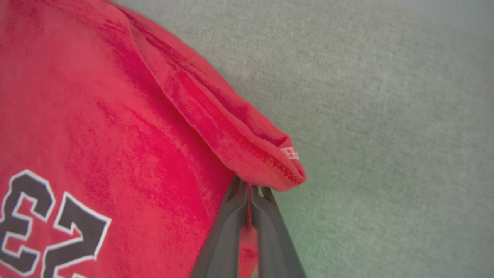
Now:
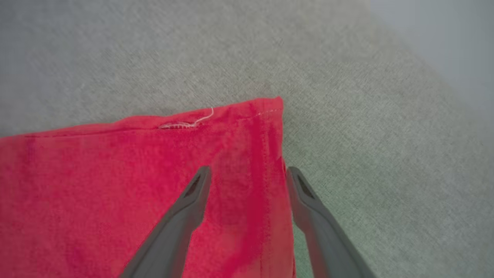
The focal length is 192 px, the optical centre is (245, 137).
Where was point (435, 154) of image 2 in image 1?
[319, 61]
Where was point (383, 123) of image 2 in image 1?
[247, 54]
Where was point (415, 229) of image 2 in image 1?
[316, 149]
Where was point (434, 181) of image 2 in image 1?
[325, 91]
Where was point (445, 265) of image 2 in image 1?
[369, 174]
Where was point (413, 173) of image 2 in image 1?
[297, 92]
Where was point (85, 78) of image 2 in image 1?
out of view
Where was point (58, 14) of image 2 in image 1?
out of view
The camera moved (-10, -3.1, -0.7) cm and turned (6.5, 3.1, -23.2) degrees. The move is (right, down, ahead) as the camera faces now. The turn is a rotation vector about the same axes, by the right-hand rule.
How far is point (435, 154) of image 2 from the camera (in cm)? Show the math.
In image 1: (319, 61)
Lens distortion: too large to triangulate
Depth ≈ 15.7 cm
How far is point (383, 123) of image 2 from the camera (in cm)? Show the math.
In image 1: (247, 54)
Lens distortion: small
With the camera's turn undone = (247, 54) rotated by (-6.5, -3.1, 23.2) degrees = (264, 83)
Disparity in x = 264 - 383 = -119 px
Pixels from centre = 264 - 245 = 19 px
Depth = (focal length · move right - pixels from centre · move ahead) / disparity = (192 · (-10) - 19 · (-0.7)) / (-119) = (-1920 - (-13.3)) / (-119) = -1906.7 / (-119) = 16.0 cm
